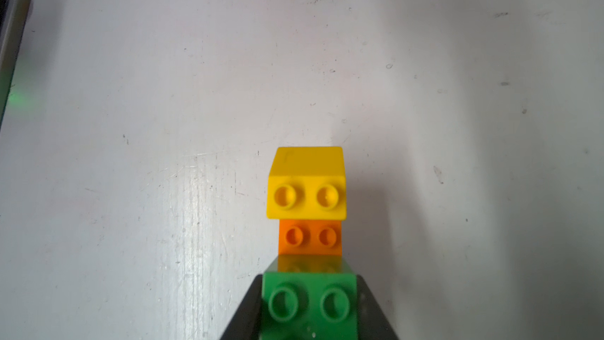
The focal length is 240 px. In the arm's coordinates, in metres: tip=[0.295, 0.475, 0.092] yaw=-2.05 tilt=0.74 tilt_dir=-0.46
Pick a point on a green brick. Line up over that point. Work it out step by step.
Green brick: pixel (309, 311)
Where the gripper would land: (307, 287)
Error right in the picture ~ 0.001 m
Error up in the picture ~ -0.003 m
Picture right, in the arm's axes = (cos(yaw), sin(yaw)) = (cos(-2.05), sin(-2.05)) = (-0.461, -0.887)
Picture up, in the arm's axes = (-sin(yaw), cos(yaw)) = (0.887, -0.461)
Move = error right * picture right + error up * picture up = 0.001 * (-0.461, -0.887) + (-0.003) * (0.887, -0.461) = (-0.003, 0.000) m
Target = tip + move = (0.295, 0.475) + (-0.003, 0.000) = (0.292, 0.475) m
Length of the move = sqrt((-0.003)**2 + 0.000**2) = 0.003 m
Already lined up (within 0.02 m)? 0.003 < 0.02, so yes
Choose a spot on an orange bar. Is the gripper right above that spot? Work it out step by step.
Orange bar: pixel (311, 237)
Where the gripper would land: (307, 287)
Error right in the picture ~ 0.002 m
Error up in the picture ~ 0.018 m
Picture right, in the arm's axes = (cos(yaw), sin(yaw)) = (cos(-2.05), sin(-2.05)) = (-0.461, -0.887)
Picture up, in the arm's axes = (-sin(yaw), cos(yaw)) = (0.887, -0.461)
Move = error right * picture right + error up * picture up = 0.002 * (-0.461, -0.887) + 0.018 * (0.887, -0.461) = (0.015, -0.010) m
Target = tip + move = (0.295, 0.475) + (0.015, -0.010) = (0.310, 0.465) m
Length of the move = sqrt(0.015**2 + (-0.010)**2) = 0.018 m
Lined up (within 0.02 m)? 0.018 < 0.02, so yes
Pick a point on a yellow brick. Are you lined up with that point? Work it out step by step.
Yellow brick: pixel (306, 180)
Where the gripper would land: (307, 287)
Error right in the picture ~ -0.001 m
Error up in the picture ~ 0.038 m
Picture right, in the arm's axes = (cos(yaw), sin(yaw)) = (cos(-2.05), sin(-2.05)) = (-0.461, -0.887)
Picture up, in the arm's axes = (-sin(yaw), cos(yaw)) = (0.887, -0.461)
Move = error right * picture right + error up * picture up = -0.001 * (-0.461, -0.887) + 0.038 * (0.887, -0.461) = (0.034, -0.017) m
Target = tip + move = (0.295, 0.475) + (0.034, -0.017) = (0.329, 0.458) m
Length of the move = sqrt(0.034**2 + (-0.017)**2) = 0.038 m
Lined up (within 0.02 m)? 0.038 >= 0.02, so no
